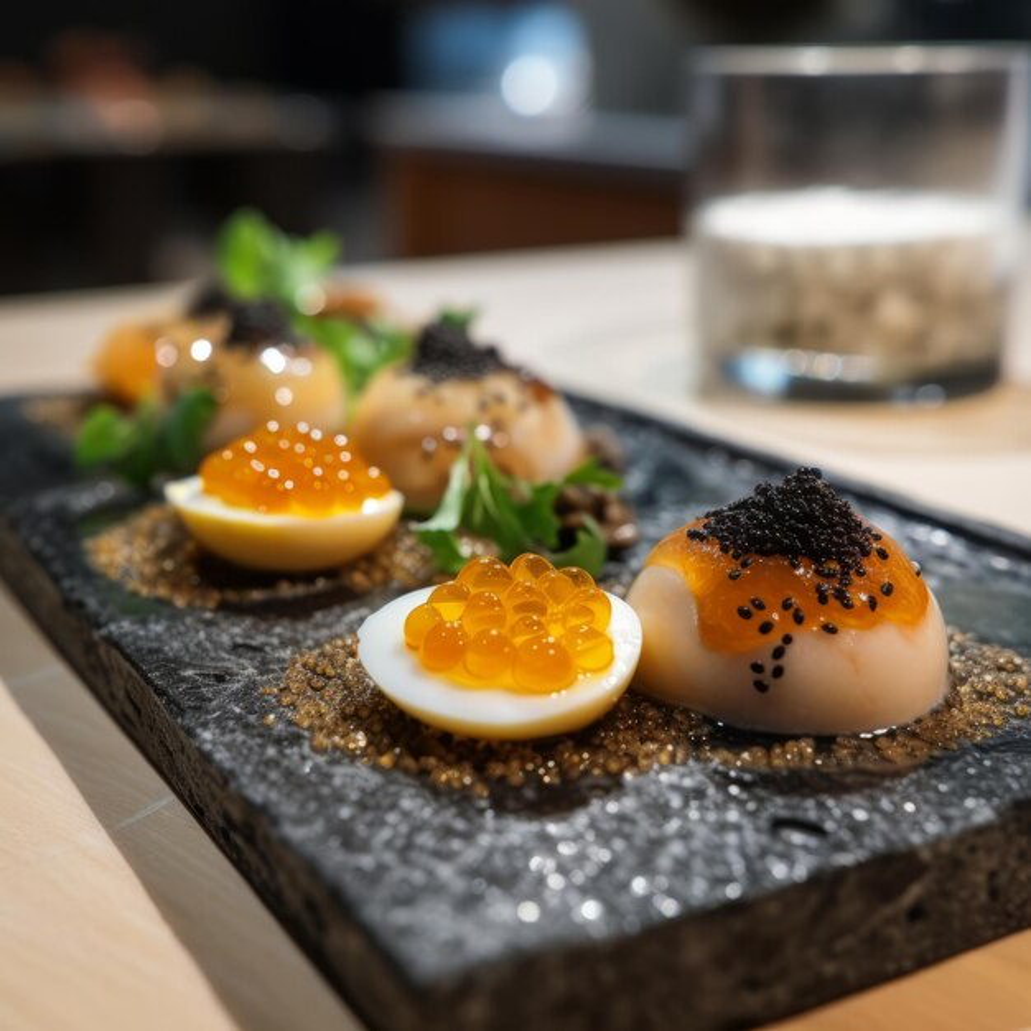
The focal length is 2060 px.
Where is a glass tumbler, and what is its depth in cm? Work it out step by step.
Pixel: (857, 218)
Edge pixels: (811, 396), (900, 46)
Apparent size = √((900 − 811)² + (396 − 46)²) = 361 px
True size ≈ 9.3 cm
Depth = focal length × true size / apparent size = 2060 × 9.3 / 361 = 53.1 cm
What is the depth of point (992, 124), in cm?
53.1
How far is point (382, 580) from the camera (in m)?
0.389
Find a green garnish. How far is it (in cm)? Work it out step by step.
Pixel: (509, 513)
Edge pixels: (415, 524), (600, 527)
Apparent size = √((600 − 415)² + (527 − 524)²) = 185 px
True size ≈ 3.5 cm
Depth = focal length × true size / apparent size = 2060 × 3.5 / 185 = 39.0 cm
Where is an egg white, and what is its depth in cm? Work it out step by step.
Pixel: (809, 667)
Edge pixels: (644, 648), (947, 687)
Apparent size = √((947 − 644)² + (687 − 648)²) = 305 px
True size ≈ 4.8 cm
Depth = focal length × true size / apparent size = 2060 × 4.8 / 305 = 32.4 cm
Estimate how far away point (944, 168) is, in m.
0.533
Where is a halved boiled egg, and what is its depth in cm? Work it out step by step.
Pixel: (789, 618)
Edge pixels: (634, 585), (947, 651)
Apparent size = √((947 − 634)² + (651 − 585)²) = 320 px
True size ≈ 5.1 cm
Depth = focal length × true size / apparent size = 2060 × 5.1 / 320 = 32.8 cm
